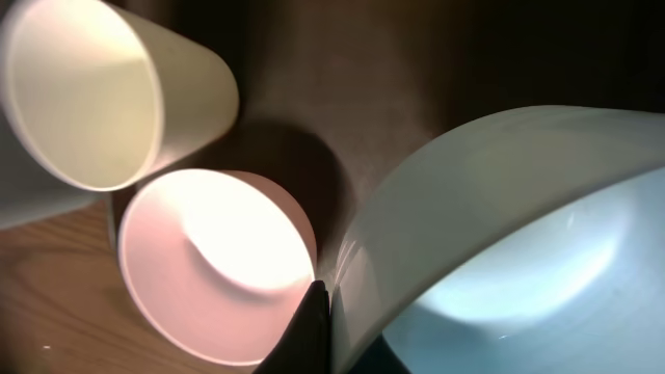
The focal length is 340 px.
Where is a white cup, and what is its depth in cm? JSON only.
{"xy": [167, 110], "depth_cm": 13.5}
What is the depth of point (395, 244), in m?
0.075
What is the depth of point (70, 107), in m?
0.152
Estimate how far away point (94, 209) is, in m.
0.257
